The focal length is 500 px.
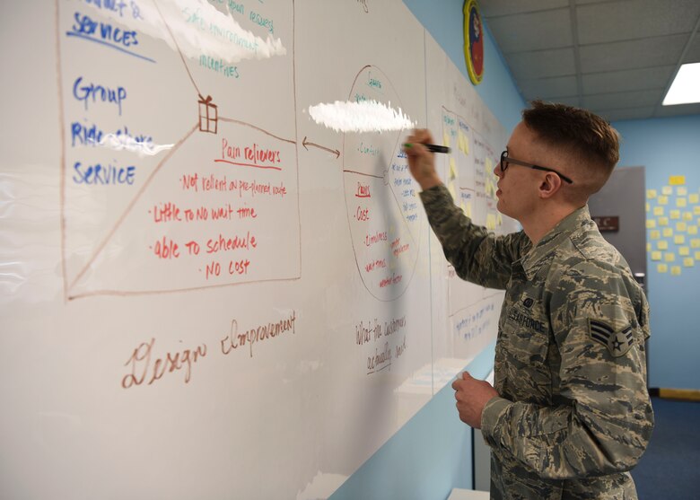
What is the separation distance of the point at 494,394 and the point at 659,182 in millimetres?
4962

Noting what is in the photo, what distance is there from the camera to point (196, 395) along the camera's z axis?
671 mm

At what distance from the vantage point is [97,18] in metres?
0.53

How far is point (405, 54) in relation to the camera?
142cm

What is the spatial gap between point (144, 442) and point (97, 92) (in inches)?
15.9

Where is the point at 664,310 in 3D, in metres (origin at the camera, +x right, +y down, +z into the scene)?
(3.20, 0.61, 5.07)

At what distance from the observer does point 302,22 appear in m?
0.91

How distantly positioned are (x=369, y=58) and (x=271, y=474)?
0.92 meters

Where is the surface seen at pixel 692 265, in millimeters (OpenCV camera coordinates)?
(3431, 153, 4992)

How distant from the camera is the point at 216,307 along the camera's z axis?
2.30 feet

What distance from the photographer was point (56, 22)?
1.62 ft

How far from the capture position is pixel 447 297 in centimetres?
179

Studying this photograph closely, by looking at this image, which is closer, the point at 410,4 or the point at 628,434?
the point at 628,434

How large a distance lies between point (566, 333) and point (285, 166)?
0.63 metres

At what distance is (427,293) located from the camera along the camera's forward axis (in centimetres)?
160

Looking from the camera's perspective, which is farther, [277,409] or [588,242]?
[588,242]

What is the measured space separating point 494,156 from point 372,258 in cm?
177

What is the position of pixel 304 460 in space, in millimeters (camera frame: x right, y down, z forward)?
(-83, 388, 916)

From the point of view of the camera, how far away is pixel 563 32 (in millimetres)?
2910

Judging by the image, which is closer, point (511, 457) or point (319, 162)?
point (319, 162)

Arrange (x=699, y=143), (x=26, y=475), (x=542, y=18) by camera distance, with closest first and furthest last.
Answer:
(x=26, y=475), (x=542, y=18), (x=699, y=143)

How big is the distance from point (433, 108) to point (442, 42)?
417 mm

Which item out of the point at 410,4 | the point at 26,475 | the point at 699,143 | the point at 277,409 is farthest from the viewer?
the point at 699,143
